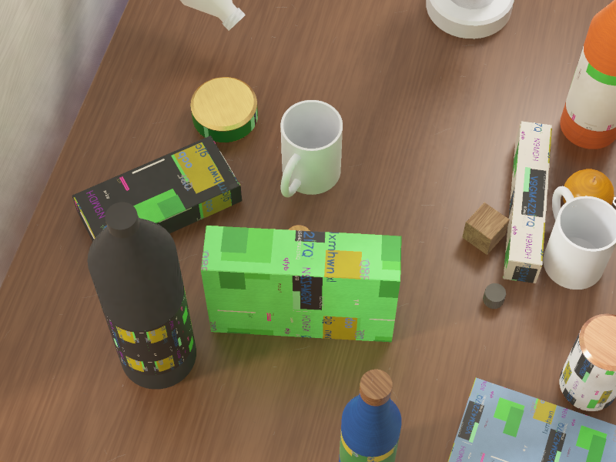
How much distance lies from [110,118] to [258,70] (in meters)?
0.206

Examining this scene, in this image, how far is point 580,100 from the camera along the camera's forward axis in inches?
56.49

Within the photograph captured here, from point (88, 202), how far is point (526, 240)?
1.724ft

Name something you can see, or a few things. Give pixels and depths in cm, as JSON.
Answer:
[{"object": "mug", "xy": [310, 133], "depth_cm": 147.4}, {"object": "cube", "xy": [485, 228], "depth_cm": 139.7}]

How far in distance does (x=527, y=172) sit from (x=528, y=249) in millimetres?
107

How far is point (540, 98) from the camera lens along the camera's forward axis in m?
1.540

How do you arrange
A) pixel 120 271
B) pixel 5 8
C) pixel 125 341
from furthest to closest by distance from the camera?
pixel 5 8, pixel 125 341, pixel 120 271

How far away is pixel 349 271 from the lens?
1237 millimetres

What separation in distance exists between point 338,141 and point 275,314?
8.94 inches

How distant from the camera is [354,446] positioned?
3.821ft

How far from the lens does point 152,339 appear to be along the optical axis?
1.222m

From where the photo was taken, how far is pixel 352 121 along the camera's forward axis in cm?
152.2

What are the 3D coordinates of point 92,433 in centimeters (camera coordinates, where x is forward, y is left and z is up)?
(130.8, 24.1, -22.6)

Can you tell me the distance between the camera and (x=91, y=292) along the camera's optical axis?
1.397m

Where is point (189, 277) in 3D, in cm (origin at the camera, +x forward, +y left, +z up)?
(140.7, 14.3, -5.6)

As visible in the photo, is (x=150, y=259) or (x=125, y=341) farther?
(x=125, y=341)

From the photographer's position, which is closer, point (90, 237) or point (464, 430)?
point (464, 430)

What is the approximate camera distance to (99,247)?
3.692 feet
